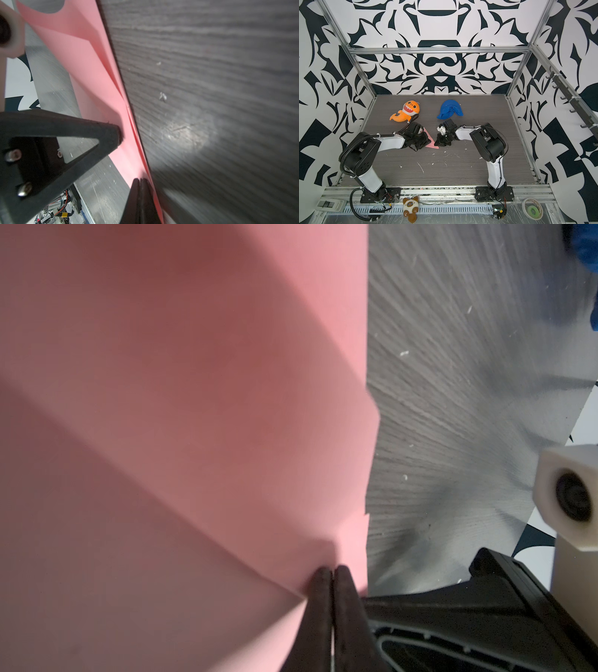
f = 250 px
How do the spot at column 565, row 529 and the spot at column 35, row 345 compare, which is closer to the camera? Going with the spot at column 35, row 345.
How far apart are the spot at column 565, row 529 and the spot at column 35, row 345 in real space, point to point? About 6.2 in, straight-line.
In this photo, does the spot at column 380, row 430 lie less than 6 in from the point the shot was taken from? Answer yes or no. yes
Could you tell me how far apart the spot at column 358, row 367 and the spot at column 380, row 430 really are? approx 1.0 in
